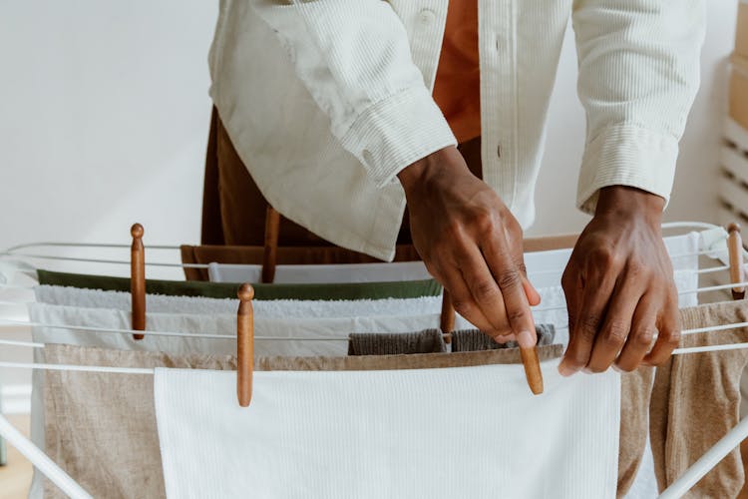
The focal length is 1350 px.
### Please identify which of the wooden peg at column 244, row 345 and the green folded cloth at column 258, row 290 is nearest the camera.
wooden peg

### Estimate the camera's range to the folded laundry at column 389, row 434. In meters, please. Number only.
1.3

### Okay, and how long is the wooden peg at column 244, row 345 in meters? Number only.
0.1

